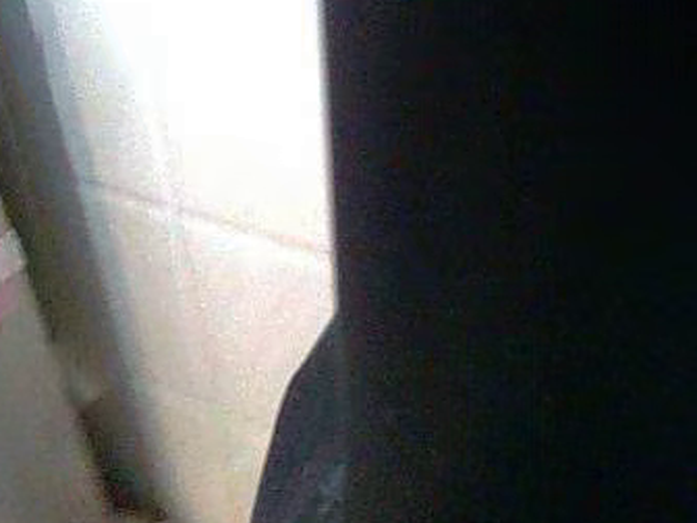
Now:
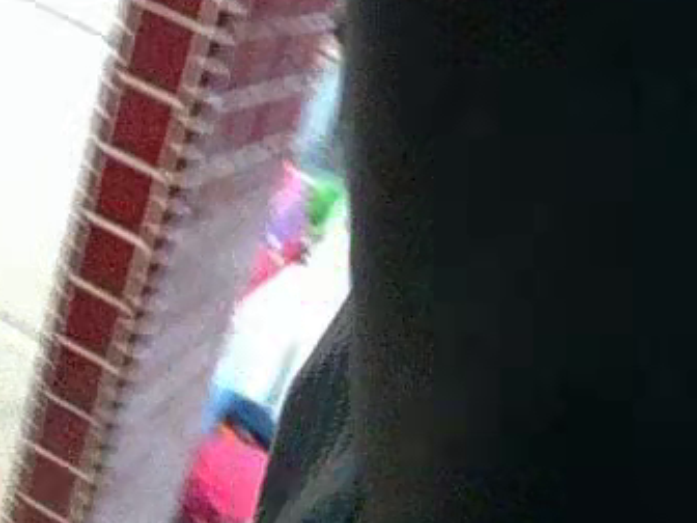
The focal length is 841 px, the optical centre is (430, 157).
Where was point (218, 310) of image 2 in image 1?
hidden
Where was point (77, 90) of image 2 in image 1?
[310, 23]
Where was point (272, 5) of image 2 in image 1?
out of view
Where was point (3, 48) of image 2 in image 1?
[235, 5]
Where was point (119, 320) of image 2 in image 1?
hidden
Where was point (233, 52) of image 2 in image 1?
out of view
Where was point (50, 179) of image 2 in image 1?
[310, 114]
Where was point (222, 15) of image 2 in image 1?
out of view
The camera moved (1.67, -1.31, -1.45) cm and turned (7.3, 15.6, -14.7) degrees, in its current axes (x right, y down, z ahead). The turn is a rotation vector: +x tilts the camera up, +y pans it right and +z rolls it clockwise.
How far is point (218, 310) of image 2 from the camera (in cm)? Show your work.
Same point in image 1: hidden, so can't triangulate
Depth: about 62.1 cm
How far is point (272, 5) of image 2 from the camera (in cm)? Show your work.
Same point in image 1: out of view, so can't triangulate
Depth: about 47.4 cm
